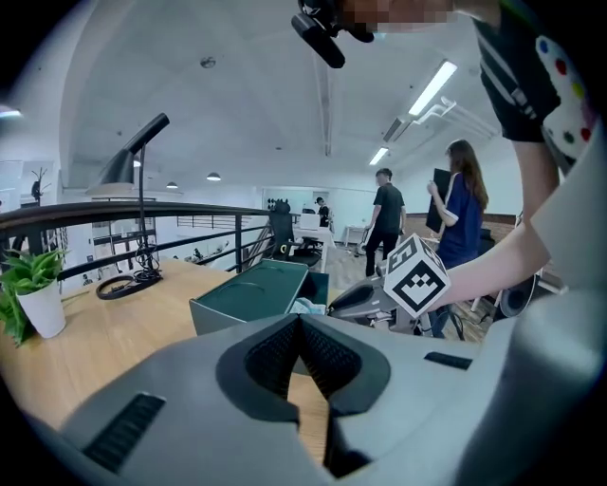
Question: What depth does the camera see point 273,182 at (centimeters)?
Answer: 547.2 centimeters.

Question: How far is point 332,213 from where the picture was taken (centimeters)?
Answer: 534.9 centimeters.

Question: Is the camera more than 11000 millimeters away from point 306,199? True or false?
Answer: False.

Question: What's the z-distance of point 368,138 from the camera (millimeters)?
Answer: 3363 millimeters.

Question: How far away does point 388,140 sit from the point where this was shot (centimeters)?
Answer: 242.2 centimeters.

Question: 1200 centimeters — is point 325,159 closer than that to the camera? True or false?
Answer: True.

